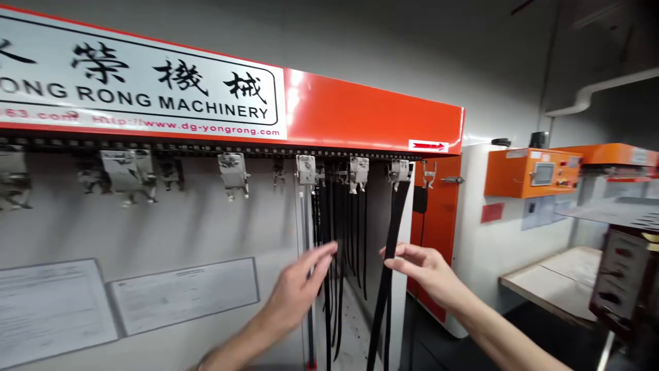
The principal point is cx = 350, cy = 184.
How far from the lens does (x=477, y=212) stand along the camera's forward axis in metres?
0.99

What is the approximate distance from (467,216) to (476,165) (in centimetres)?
40.8

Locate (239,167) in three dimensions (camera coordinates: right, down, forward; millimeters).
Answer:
(-157, -32, 234)

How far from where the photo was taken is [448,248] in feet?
3.71

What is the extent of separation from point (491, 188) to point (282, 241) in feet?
3.67

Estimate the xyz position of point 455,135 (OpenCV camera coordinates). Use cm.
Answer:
(133.9, -84.8, 211.9)

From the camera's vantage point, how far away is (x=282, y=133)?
0.26 metres

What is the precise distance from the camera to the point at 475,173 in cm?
94.8

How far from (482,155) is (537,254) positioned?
134.6cm

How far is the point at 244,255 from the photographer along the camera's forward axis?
51.2cm

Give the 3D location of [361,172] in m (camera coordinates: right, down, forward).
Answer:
(0.020, -0.031, 0.312)

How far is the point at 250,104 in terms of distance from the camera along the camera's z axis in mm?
238

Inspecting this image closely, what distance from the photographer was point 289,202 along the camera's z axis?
530 millimetres

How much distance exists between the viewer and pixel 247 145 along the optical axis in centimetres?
25.9

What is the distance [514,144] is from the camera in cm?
265.1

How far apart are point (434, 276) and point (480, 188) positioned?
999 mm
